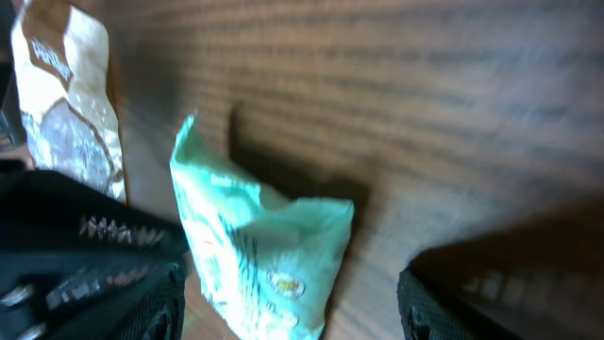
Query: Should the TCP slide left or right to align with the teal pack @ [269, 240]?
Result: Left.
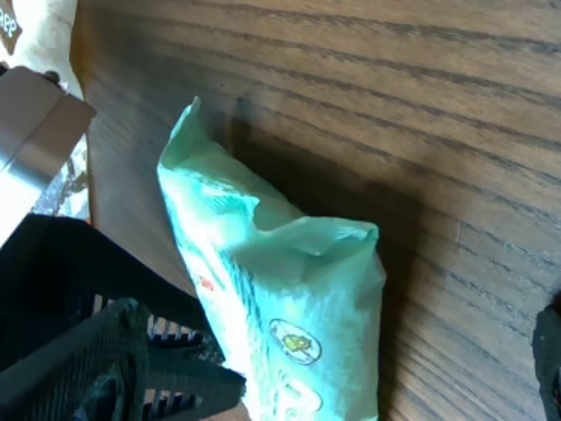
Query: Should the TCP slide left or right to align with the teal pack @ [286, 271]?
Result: Left.
